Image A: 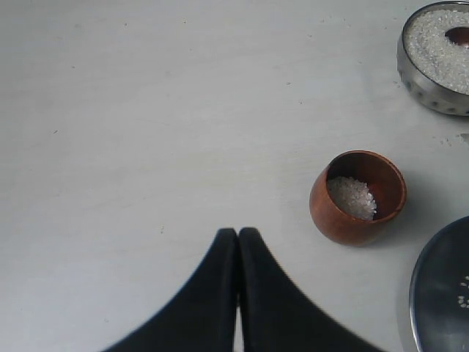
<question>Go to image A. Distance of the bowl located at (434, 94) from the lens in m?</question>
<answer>Looks like 0.379 m.</answer>
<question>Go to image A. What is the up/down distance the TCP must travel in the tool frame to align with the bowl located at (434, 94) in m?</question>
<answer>Nudge it 0.003 m up.</answer>
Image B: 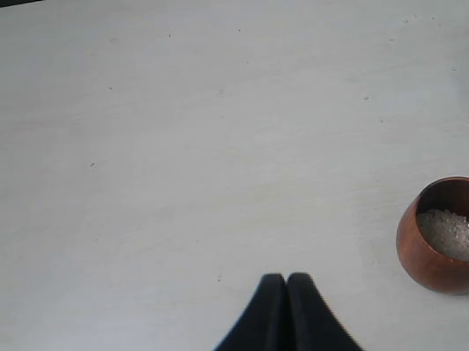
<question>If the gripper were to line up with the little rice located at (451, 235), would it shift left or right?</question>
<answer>right</answer>
